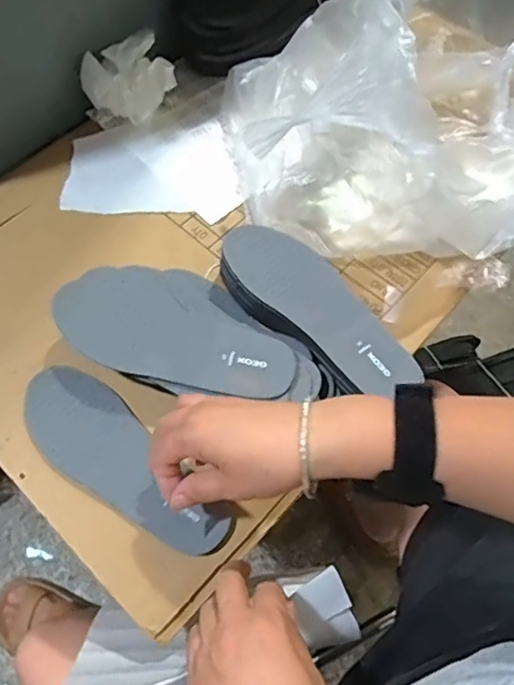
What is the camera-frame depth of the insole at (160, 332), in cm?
44.5
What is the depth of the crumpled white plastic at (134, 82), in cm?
58.9
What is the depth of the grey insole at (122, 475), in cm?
43.6
